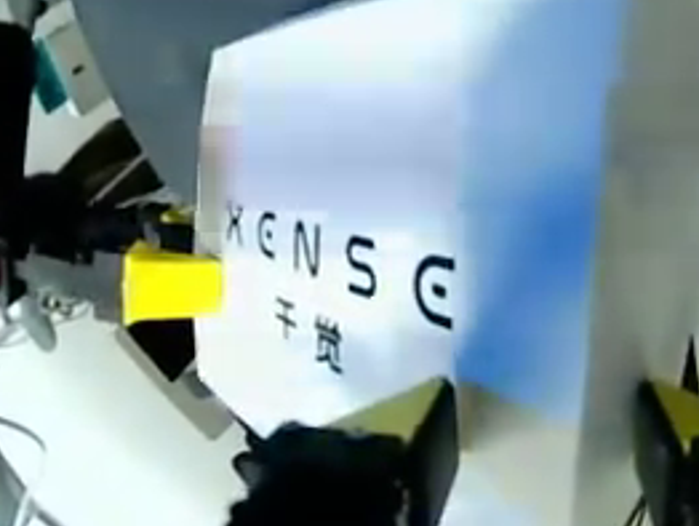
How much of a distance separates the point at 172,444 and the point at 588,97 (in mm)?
3797

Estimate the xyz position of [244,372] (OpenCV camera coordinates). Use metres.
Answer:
(-0.041, 0.041, 0.207)

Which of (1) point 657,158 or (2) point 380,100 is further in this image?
(2) point 380,100

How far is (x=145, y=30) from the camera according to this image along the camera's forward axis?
16.54 inches

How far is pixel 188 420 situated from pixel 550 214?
3776mm

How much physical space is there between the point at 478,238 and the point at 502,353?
0.075 feet

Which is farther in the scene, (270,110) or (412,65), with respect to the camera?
(270,110)

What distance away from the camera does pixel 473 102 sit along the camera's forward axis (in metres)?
0.11

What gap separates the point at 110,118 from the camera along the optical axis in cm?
280.9

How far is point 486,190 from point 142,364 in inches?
140.25

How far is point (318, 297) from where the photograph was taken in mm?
158

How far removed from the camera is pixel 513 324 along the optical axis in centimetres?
10.2

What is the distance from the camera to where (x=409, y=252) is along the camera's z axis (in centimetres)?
12.5

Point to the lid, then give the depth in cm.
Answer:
[449, 180], 11.2 cm

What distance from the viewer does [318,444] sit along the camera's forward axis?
0.09 meters

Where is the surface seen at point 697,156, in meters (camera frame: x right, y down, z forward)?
(0.070, -0.021, 0.096)

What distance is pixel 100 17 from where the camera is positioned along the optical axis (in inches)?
21.12

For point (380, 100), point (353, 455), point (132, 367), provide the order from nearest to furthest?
point (353, 455) < point (380, 100) < point (132, 367)
